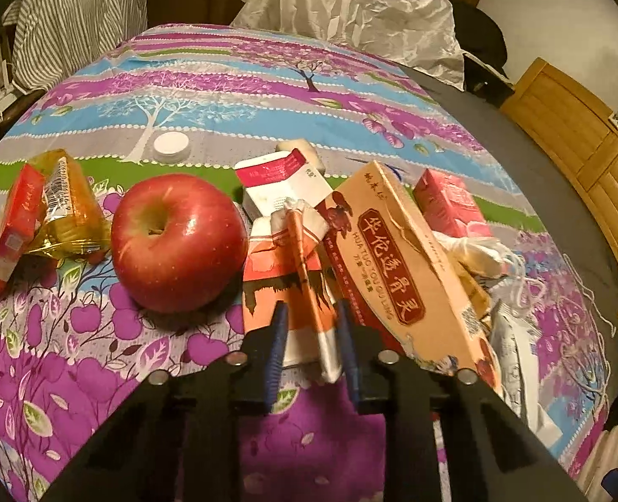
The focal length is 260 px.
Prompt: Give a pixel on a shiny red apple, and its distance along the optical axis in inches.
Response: column 178, row 241, 4.1 inches

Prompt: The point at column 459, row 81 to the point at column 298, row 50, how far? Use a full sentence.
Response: A straight line from the point at column 459, row 81 to the point at column 298, row 50 would be 40.6 inches long.

